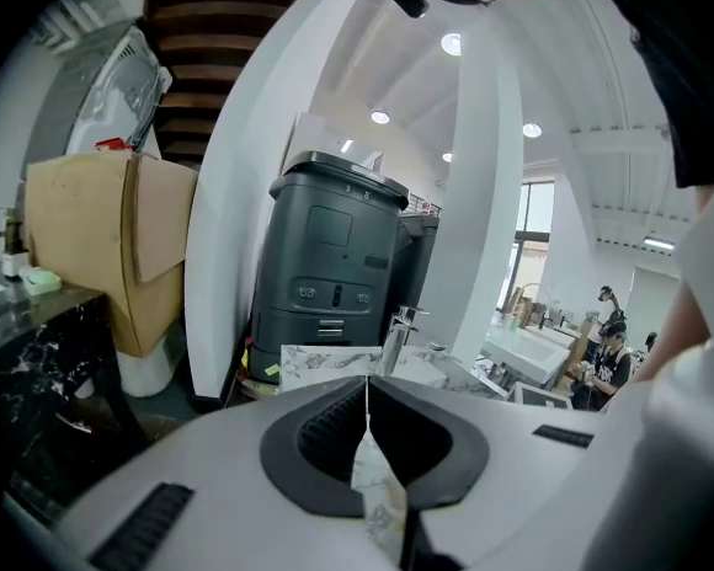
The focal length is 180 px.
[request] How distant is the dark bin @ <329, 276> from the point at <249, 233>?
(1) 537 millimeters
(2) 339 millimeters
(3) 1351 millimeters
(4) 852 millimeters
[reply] (1) 537 millimeters
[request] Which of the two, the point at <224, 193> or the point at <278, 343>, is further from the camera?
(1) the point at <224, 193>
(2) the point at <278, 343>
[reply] (2) the point at <278, 343>
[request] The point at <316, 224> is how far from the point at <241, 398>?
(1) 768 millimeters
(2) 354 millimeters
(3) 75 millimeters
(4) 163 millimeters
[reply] (1) 768 millimeters
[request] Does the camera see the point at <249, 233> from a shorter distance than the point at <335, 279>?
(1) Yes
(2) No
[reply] (2) No
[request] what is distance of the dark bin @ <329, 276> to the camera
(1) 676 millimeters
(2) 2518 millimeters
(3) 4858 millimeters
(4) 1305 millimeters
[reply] (1) 676 millimeters
